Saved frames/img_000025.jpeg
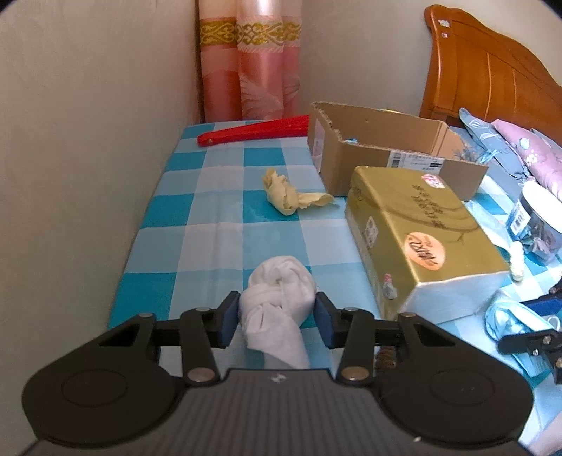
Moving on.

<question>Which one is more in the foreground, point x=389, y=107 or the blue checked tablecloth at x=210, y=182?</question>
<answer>The blue checked tablecloth at x=210, y=182</answer>
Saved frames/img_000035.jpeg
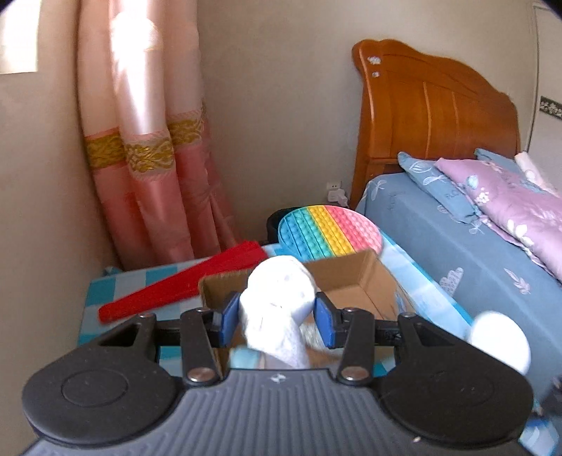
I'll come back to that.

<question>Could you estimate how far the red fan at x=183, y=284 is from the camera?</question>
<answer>14.2 inches</answer>
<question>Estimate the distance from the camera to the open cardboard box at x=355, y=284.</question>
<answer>14.7 inches</answer>
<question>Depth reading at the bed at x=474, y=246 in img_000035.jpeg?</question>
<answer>25.8 inches</answer>
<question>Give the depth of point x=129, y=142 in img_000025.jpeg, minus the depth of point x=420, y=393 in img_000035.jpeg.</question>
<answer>6.8 inches</answer>
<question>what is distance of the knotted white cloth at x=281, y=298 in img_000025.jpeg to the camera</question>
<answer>5.2 inches</answer>
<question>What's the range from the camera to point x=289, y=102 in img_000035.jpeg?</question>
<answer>38.4 inches</answer>
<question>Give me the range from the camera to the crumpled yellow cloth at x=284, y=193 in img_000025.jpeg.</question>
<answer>9.7 inches</answer>
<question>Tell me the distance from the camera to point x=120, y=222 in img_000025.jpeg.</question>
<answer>8.1 inches</answer>
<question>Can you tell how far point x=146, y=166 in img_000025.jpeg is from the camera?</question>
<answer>10.6 inches</answer>
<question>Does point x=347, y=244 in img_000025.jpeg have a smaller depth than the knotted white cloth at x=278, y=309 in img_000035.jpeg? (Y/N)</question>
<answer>N</answer>
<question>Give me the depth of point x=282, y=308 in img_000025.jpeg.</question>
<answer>5.1 inches</answer>
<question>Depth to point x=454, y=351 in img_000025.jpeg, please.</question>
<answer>2.3 inches</answer>
